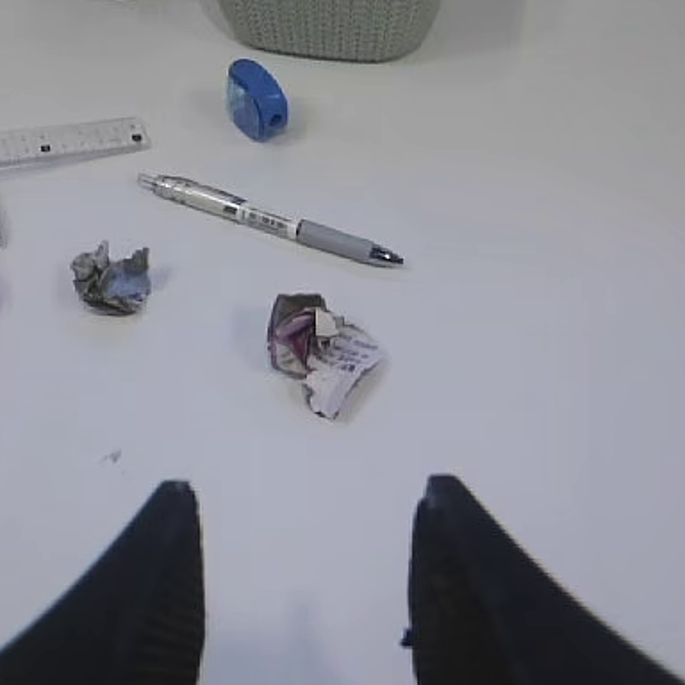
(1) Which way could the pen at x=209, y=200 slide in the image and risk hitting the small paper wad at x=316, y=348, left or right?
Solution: Right
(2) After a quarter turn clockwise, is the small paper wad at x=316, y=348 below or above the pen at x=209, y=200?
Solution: Below
